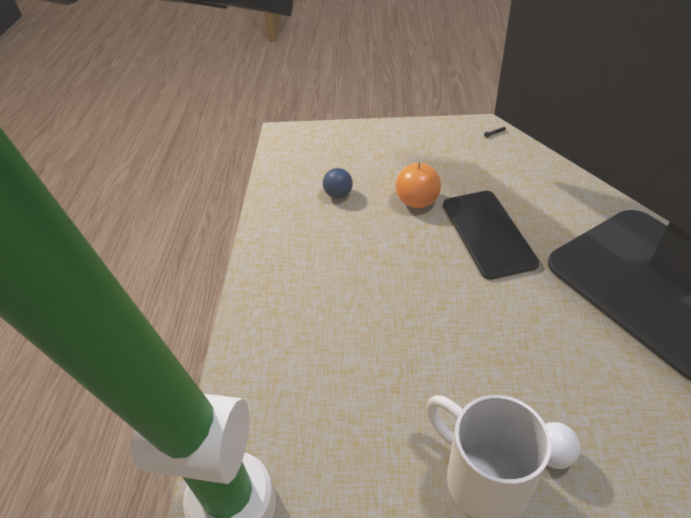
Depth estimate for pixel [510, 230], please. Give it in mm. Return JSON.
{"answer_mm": 707}
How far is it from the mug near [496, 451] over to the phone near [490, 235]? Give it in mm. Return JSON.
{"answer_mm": 288}
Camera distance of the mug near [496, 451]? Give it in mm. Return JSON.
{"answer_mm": 512}
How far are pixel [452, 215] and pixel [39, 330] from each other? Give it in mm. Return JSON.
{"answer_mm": 584}
